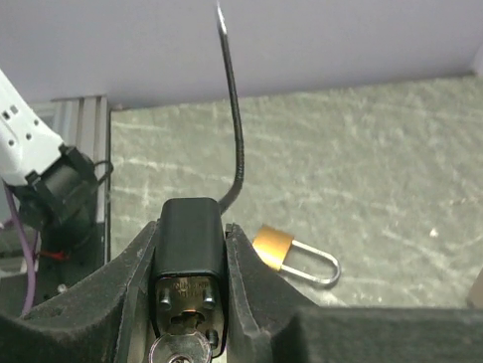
If someone who confuses left with right were asked to point at the object on the left here, which would they point at, the silver key at (185, 347) or the brass padlock?
(A) the silver key (B) the brass padlock
-> B
If the brass padlock and the silver key at (185, 347) swapped places, would the brass padlock end up closer to the camera than it is now?
(A) yes (B) no
-> A
A guess about which side of the silver key at (185, 347) the brass padlock is on turned out incorrect. Which side was guessed, left or right?
(A) right (B) left
-> B
Suppose a depth sensor's output is colored so far things are bright and near things are dark. Which of the brass padlock or the silver key at (185, 347) shows up brighter?
(A) the brass padlock (B) the silver key
-> A
